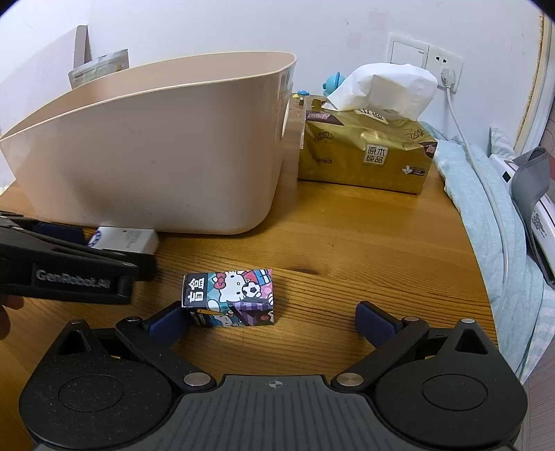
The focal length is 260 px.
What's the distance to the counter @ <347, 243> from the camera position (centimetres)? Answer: The counter @ <347, 243> sits about 19.4 cm away.
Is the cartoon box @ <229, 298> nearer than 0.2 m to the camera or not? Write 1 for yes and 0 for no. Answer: 1
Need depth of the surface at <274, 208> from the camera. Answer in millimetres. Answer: Depth: 220 mm.
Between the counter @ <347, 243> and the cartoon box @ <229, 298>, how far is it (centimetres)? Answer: 10.8 cm or so.
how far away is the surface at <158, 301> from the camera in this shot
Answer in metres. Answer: Roughly 0.156 m.
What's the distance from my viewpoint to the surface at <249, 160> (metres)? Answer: Roughly 0.143 m from the viewpoint.
